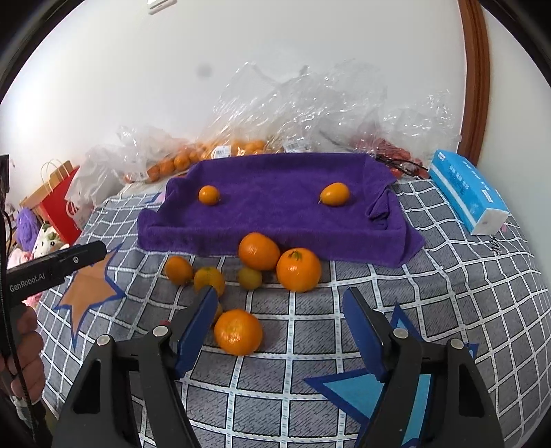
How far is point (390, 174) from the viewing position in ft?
0.983

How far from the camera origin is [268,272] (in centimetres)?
22.6

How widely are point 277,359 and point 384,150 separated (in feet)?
1.309

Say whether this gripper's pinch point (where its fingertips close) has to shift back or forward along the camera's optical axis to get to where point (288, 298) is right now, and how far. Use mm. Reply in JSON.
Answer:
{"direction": "forward", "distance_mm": 72}

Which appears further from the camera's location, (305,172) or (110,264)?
(305,172)

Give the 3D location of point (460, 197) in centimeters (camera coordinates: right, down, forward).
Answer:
(27.7, -5.6, 23.4)

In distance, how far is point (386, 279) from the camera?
0.647ft

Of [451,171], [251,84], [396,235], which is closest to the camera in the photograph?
[396,235]

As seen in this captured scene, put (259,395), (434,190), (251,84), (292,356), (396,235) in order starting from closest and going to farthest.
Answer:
(259,395) < (292,356) < (396,235) < (434,190) < (251,84)

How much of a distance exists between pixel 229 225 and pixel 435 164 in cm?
36.5

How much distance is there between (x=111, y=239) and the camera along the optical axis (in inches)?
12.09

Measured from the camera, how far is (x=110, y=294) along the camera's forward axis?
0.695 feet

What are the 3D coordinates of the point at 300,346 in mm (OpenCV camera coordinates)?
(18, 97, 166)

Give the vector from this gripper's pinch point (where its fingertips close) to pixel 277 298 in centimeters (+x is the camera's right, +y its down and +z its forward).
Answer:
(-0.3, 2.7, 7.3)

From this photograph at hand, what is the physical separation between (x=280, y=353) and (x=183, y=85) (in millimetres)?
593

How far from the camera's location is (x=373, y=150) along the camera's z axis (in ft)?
1.142

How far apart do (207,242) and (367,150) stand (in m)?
0.321

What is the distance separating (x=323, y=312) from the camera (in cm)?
18.8

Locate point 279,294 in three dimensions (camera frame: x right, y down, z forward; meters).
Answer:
(0.000, 0.060, 0.206)

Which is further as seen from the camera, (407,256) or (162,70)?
(162,70)

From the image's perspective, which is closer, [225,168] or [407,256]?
[407,256]

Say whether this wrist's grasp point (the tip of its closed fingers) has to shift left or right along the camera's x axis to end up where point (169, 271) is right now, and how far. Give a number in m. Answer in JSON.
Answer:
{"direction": "left", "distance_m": 0.126}

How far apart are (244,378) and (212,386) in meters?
0.029

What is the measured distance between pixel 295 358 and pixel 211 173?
1.135ft

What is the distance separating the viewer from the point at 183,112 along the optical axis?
1.492 feet

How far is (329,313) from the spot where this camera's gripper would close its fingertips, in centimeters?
8.1

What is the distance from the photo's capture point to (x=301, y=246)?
224mm
